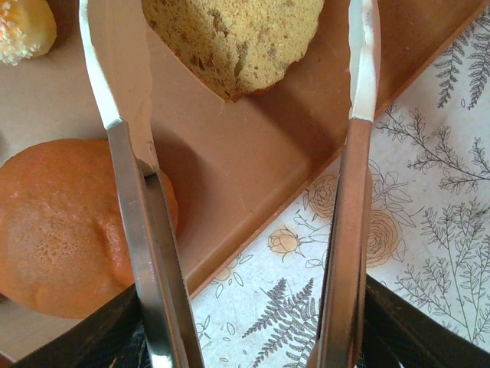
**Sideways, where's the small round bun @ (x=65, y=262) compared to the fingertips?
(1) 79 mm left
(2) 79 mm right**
(1)

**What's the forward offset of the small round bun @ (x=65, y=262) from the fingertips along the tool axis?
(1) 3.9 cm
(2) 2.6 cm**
(2)

